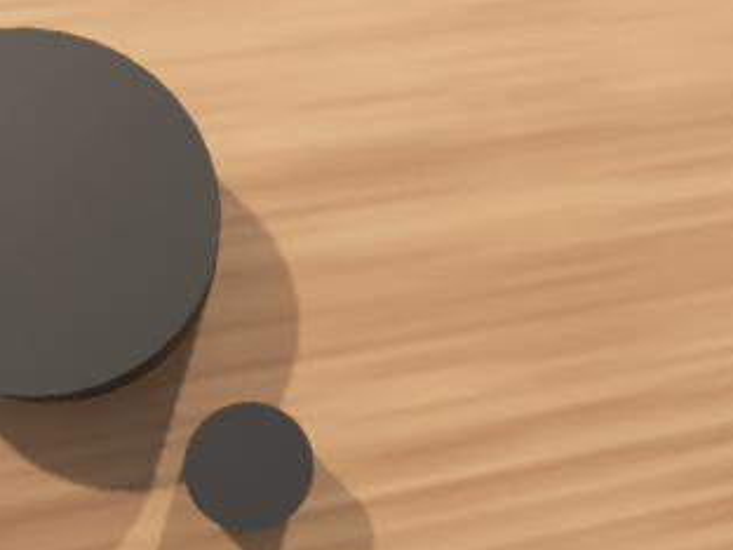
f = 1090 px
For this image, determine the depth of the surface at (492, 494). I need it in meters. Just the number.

0.182

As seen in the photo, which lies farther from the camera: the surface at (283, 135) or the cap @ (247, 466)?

surface at (283, 135)

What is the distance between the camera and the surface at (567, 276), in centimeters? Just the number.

19.0

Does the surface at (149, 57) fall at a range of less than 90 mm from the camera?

no

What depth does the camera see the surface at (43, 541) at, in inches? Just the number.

6.7

